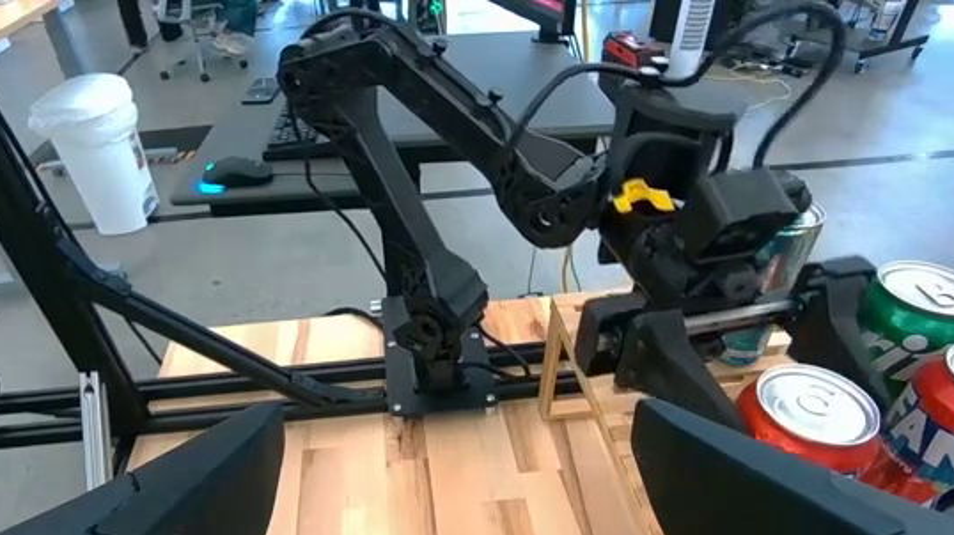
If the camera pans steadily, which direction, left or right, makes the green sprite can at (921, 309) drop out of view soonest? left
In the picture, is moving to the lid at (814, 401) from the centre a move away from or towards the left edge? away from
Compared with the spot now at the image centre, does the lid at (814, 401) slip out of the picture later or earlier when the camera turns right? later
